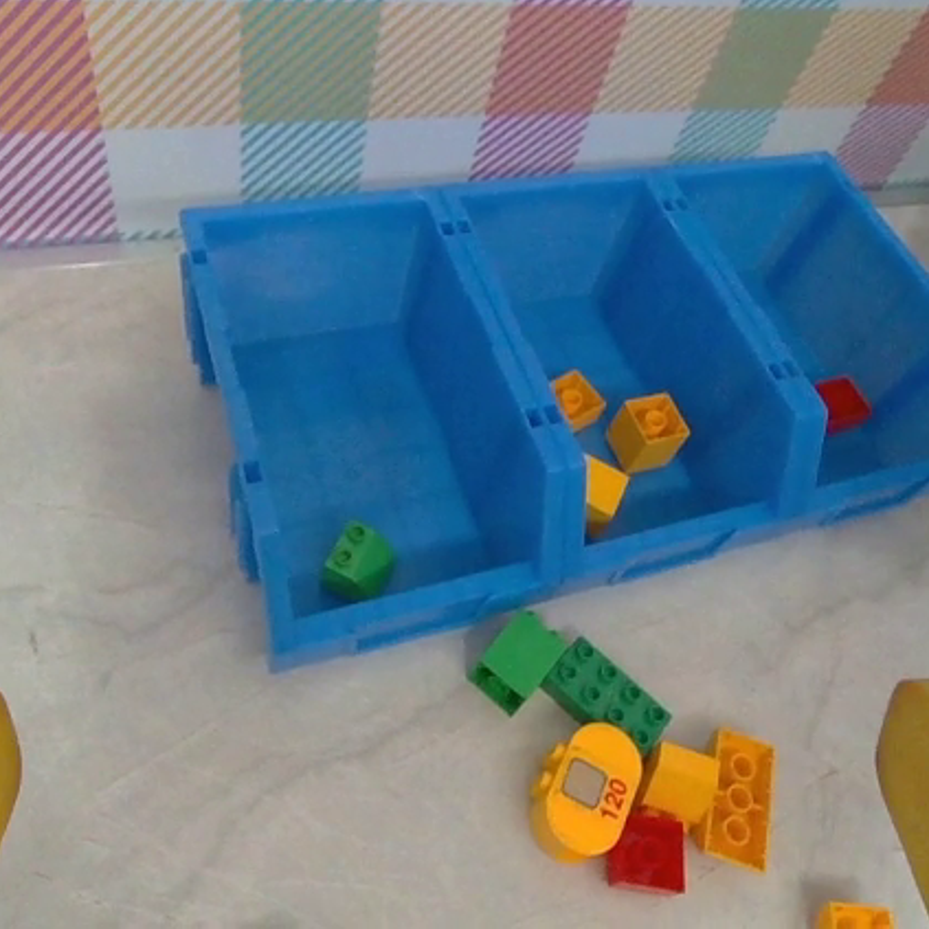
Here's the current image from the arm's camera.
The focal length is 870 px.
Query: In a straight line, how far is the green brick at [585, 681] from the fingertips?
Result: Around 391 mm.
